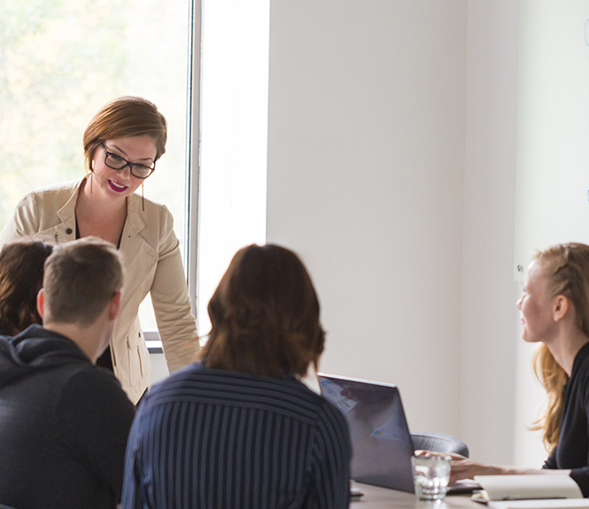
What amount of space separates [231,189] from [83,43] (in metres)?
0.77

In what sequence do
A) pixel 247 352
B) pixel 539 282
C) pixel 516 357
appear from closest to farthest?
pixel 247 352 < pixel 539 282 < pixel 516 357

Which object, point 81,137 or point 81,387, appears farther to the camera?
point 81,137

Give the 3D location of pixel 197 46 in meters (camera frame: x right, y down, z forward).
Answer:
(-0.37, -0.80, 9.27)

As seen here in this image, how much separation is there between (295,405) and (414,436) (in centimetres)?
265

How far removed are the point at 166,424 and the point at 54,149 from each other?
4.88 metres

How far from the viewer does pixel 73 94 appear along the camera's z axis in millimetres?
8965

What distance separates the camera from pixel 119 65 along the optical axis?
9070 mm

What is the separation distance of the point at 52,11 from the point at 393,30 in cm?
125

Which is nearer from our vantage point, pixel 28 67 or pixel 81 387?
pixel 81 387

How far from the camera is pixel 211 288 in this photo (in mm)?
9043

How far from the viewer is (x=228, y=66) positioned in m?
9.01

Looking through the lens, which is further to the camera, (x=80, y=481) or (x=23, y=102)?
(x=23, y=102)

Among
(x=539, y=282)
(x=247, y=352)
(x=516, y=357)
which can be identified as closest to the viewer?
(x=247, y=352)

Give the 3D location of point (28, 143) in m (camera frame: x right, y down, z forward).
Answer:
(-0.97, -0.41, 8.86)

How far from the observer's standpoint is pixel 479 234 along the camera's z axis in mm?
8833

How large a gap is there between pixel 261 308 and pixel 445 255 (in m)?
4.75

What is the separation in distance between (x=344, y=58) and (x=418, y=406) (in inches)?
52.0

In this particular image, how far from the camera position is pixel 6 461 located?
4.63 m

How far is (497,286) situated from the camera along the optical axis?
8576 millimetres

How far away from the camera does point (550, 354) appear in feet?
20.2

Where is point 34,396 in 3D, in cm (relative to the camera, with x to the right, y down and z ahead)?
(-50, 27, 461)

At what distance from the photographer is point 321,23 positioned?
8638 mm
